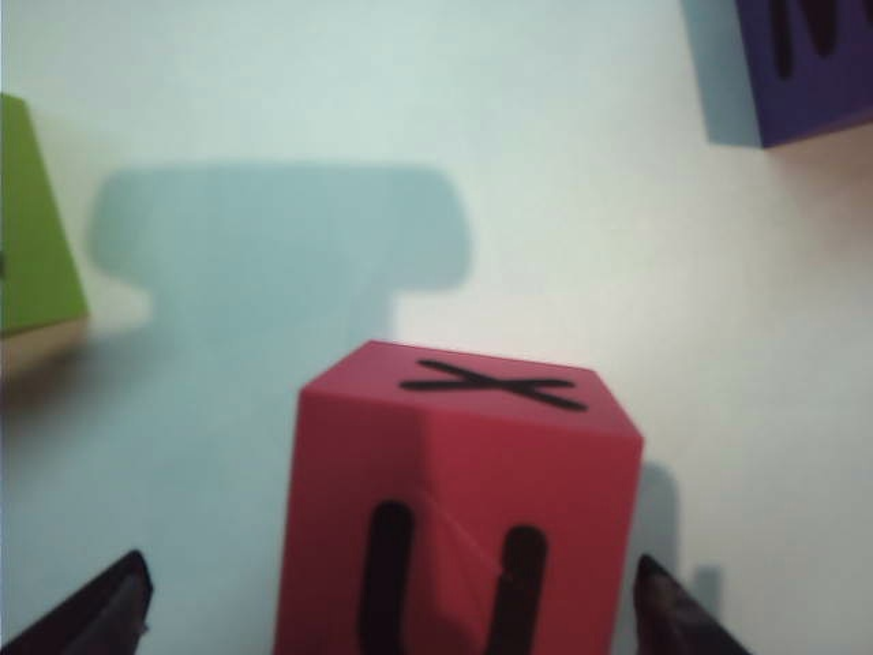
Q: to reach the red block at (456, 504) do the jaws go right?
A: Yes.
